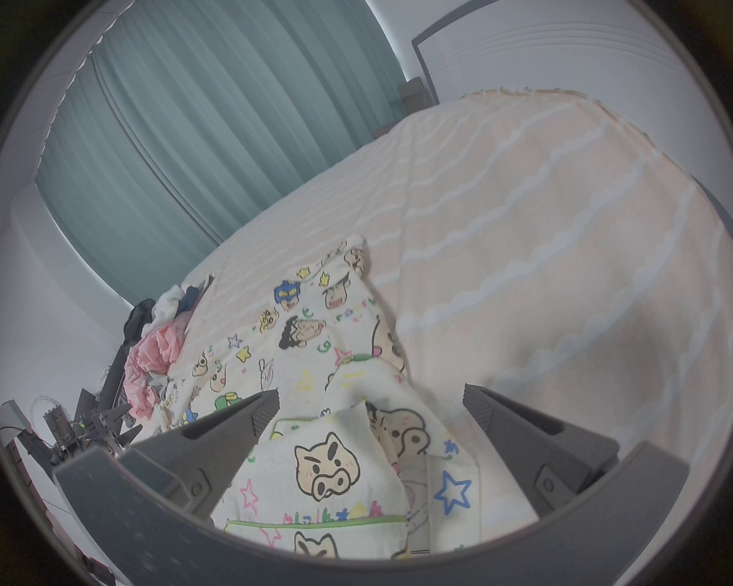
How far back from the lens is the surface at (359, 215)?
(A) 3.5 centimeters
(B) 7.6 centimeters
(C) 36.0 centimeters
(D) 16.5 centimeters
(C) 36.0 centimeters
What's the depth of the surface at (327, 142) in this frame?
(A) 202.9 centimeters
(B) 107.6 centimeters
(C) 382.6 centimeters
(B) 107.6 centimeters
What's the distance from my viewpoint to the surface at (365, 309)?
(A) 5.6 centimeters
(B) 9.9 centimeters
(C) 17.5 centimeters
(C) 17.5 centimeters
Along the viewing direction, how far away is the surface at (304, 233)?
(A) 65.6 centimeters
(B) 44.1 centimeters
(B) 44.1 centimeters
Given 40 centimeters, is the surface at (427, 280) nearer the camera than that?
(A) Yes
(B) No
(A) Yes
